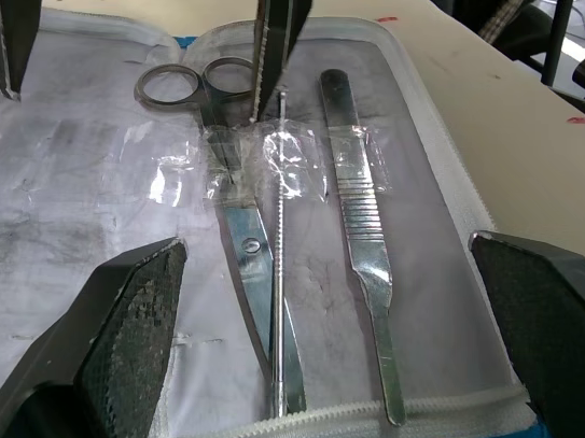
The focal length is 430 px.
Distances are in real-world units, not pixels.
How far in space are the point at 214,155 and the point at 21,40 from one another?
63 mm

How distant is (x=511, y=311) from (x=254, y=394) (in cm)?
5.2

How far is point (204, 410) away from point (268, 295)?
0.03m

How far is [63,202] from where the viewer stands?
10.9cm

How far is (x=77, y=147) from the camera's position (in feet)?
0.40

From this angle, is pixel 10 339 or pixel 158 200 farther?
pixel 158 200

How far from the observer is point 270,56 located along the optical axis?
0.12 meters

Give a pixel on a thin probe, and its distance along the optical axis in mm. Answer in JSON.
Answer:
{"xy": [280, 305], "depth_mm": 95}

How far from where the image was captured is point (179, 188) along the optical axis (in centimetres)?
11.6

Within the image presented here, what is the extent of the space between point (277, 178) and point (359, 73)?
0.06 metres

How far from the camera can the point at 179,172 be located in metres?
0.12

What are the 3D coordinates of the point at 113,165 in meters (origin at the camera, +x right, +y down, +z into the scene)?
(-0.051, -0.015, 0.119)

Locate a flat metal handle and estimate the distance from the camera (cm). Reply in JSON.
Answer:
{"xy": [359, 228], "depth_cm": 10.8}

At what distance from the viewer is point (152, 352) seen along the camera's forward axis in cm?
7.6

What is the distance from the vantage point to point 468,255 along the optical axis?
10.3 centimetres

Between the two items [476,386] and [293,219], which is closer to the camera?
[476,386]

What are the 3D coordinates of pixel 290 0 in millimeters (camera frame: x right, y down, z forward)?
(-1, -57, 109)

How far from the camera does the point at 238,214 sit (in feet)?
0.36
